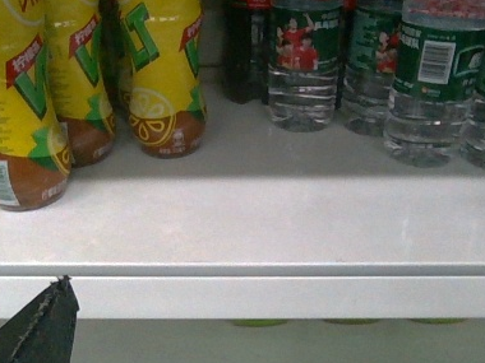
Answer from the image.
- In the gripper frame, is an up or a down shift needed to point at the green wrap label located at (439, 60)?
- down
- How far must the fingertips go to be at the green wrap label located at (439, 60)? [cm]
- 33.6 cm
